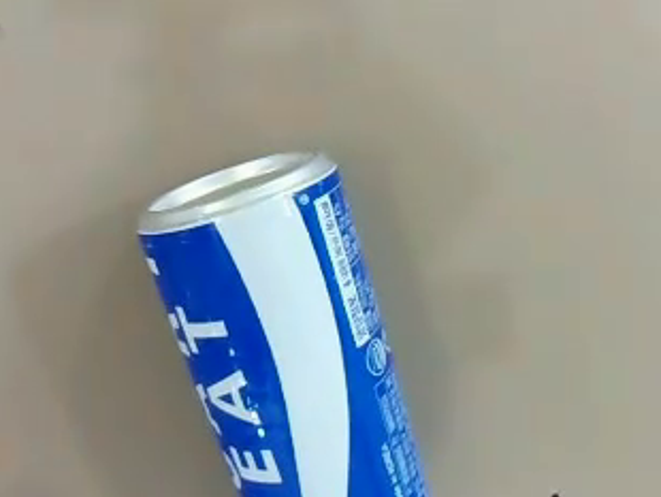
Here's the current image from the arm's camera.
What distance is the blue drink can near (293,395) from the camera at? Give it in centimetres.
17.5 centimetres
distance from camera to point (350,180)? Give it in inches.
8.7 inches
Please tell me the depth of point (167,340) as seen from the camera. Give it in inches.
8.6 inches
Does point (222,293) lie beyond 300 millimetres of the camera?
no
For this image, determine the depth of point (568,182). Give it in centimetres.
23.8 centimetres
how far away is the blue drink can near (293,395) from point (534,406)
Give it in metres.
0.110 metres
